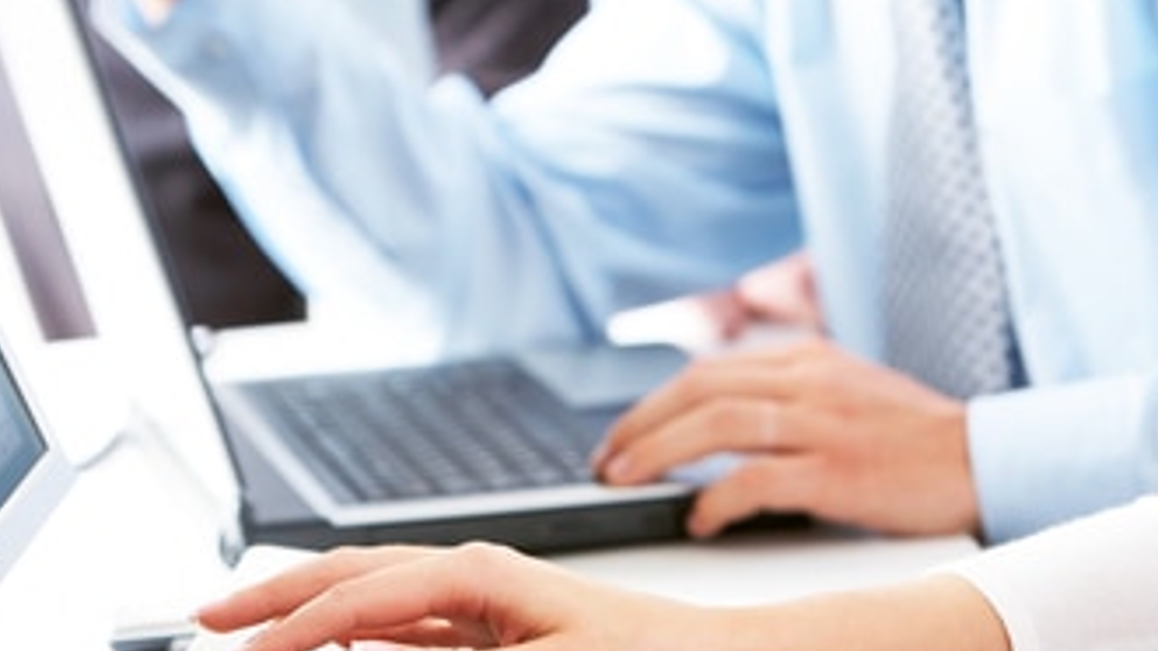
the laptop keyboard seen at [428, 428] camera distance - 2.18 m.
